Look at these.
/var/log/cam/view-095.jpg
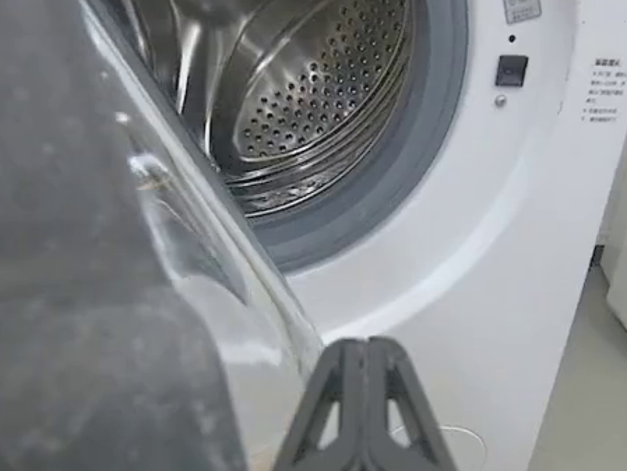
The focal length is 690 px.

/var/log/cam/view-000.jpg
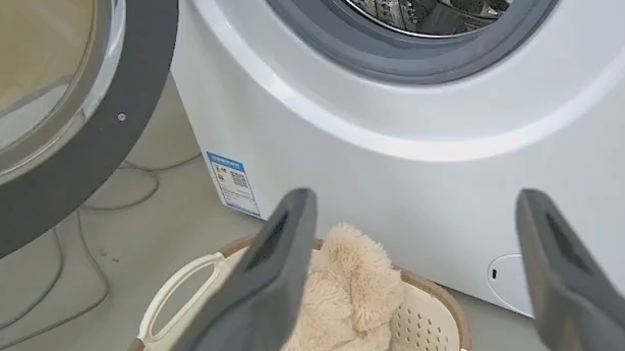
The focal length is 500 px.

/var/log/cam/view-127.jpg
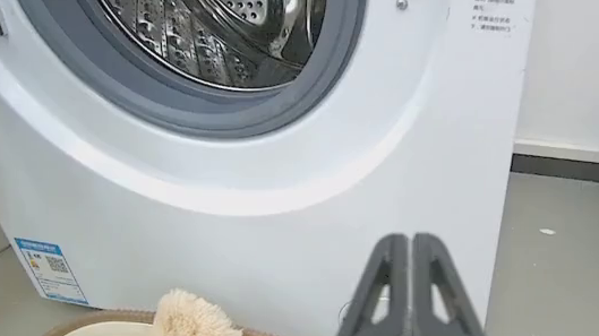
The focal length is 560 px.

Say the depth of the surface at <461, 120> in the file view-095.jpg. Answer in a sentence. The estimated depth of the surface at <461, 120> in the file view-095.jpg from the camera is 51.6 centimetres.
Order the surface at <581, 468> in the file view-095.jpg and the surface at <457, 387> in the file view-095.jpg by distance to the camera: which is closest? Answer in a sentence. Depth-wise, of the surface at <581, 468> in the file view-095.jpg and the surface at <457, 387> in the file view-095.jpg, the nearer is the surface at <457, 387> in the file view-095.jpg.
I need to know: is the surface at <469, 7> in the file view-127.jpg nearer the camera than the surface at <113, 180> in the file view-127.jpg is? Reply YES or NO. YES.
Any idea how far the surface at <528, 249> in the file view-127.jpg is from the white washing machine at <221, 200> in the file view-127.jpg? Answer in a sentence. The distance from the surface at <528, 249> in the file view-127.jpg to the white washing machine at <221, 200> in the file view-127.jpg is 51.3 centimetres.
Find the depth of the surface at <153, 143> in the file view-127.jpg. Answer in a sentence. The estimated depth of the surface at <153, 143> in the file view-127.jpg from the camera is 61.8 centimetres.
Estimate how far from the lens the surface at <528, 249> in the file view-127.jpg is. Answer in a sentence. Seen from the camera, the surface at <528, 249> in the file view-127.jpg lies at a depth of 84.7 centimetres.
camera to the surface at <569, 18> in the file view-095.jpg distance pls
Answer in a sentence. In camera coordinates, the surface at <569, 18> in the file view-095.jpg has a depth of 47.5 centimetres.
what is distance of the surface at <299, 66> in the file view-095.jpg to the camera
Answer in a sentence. The surface at <299, 66> in the file view-095.jpg appears at a camera distance of 86.5 centimetres.
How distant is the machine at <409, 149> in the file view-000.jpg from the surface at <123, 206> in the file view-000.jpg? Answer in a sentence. The distance separating the surface at <123, 206> in the file view-000.jpg and the machine at <409, 149> in the file view-000.jpg is roughly 59.4 centimetres.
